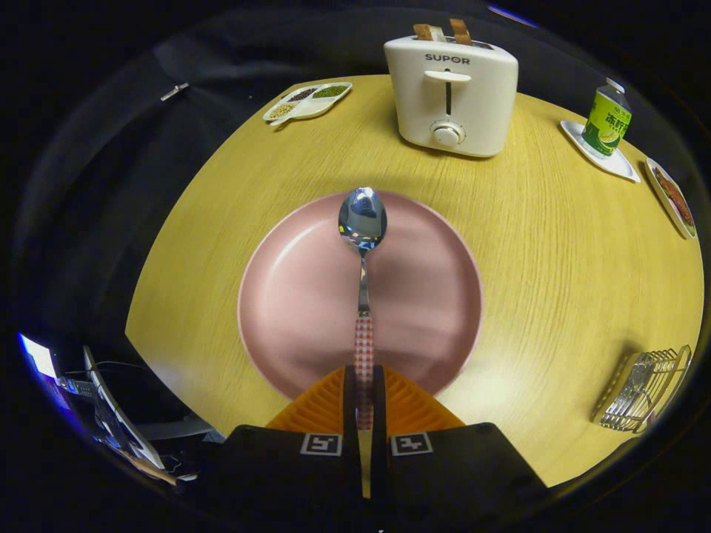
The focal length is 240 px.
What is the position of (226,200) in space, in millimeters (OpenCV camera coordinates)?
(-188, -110, 305)

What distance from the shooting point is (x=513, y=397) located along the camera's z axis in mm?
140

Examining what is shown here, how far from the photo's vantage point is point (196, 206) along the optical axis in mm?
328

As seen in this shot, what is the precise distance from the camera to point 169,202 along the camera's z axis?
0.63 m

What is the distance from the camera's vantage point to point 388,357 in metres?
0.17

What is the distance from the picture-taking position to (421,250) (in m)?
0.20

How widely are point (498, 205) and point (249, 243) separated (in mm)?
272

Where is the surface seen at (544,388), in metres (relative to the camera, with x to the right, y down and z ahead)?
(0.161, 0.118, 0.133)

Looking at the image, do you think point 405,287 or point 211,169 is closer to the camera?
point 405,287

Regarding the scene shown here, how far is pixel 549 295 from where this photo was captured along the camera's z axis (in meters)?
0.16

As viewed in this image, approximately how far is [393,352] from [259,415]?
6.07 inches

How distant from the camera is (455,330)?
16.5cm

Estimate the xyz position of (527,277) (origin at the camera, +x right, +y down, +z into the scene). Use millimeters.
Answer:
(150, 10, 174)

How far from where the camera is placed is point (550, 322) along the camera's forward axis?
154 mm

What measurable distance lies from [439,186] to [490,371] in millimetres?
207

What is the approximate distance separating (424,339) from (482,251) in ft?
0.34

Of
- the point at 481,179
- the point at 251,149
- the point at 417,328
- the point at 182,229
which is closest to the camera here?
the point at 417,328

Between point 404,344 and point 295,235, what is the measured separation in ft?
0.48

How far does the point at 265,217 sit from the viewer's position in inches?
10.58

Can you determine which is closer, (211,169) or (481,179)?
(481,179)

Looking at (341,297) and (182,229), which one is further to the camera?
(182,229)

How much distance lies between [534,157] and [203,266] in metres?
0.45

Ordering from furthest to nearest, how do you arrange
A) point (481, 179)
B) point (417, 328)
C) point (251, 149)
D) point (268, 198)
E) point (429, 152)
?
point (251, 149)
point (268, 198)
point (429, 152)
point (481, 179)
point (417, 328)
